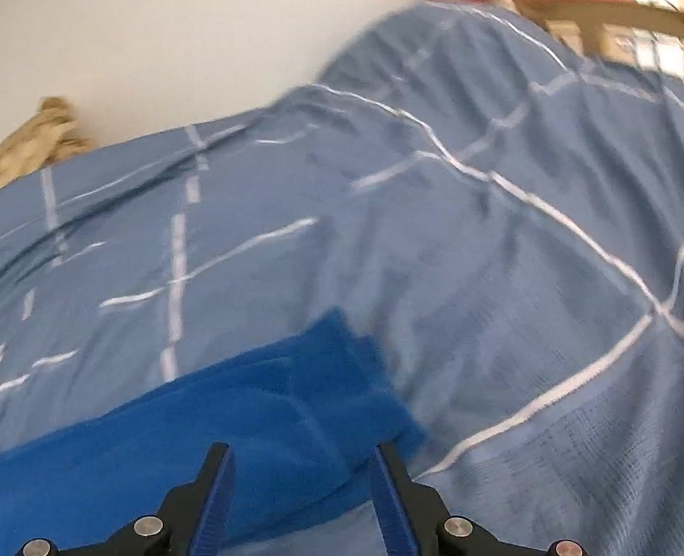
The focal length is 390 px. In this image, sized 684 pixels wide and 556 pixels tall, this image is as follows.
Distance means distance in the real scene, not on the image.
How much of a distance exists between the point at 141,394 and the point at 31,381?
19.1 centimetres

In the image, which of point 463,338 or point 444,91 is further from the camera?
point 444,91

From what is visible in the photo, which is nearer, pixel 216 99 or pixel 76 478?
pixel 76 478

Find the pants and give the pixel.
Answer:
[195, 455]

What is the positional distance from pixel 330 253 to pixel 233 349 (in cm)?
11.2

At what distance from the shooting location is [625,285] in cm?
19.5

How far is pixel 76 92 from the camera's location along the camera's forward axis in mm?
829

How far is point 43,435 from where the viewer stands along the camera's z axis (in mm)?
258

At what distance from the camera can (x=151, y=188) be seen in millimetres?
711

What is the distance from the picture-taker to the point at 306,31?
92.7 cm

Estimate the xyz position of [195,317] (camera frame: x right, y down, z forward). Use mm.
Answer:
(-131, 33, 331)

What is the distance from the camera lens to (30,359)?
0.341 meters

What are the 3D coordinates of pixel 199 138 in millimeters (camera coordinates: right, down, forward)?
(-311, -329, 812)

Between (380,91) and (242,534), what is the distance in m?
0.689

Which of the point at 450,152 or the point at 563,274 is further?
the point at 450,152

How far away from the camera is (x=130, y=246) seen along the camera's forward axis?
1.447 ft

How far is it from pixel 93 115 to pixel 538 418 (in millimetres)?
1190

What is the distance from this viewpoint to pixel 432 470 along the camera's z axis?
158 mm
